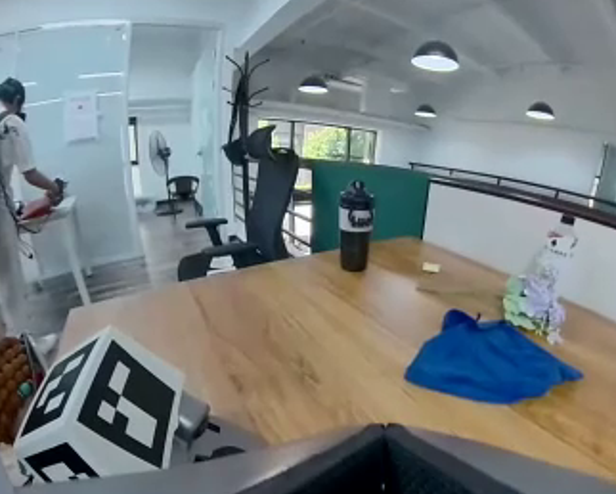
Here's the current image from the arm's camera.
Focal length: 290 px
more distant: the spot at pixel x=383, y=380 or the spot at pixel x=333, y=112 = spot at pixel x=333, y=112
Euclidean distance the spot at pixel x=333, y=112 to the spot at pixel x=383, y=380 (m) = 6.21
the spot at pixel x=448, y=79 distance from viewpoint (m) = 5.27
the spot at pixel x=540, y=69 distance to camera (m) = 3.77
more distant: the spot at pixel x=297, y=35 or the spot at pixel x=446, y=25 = spot at pixel x=297, y=35
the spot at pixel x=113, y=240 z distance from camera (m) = 3.20
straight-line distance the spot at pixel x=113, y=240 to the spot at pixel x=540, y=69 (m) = 6.96
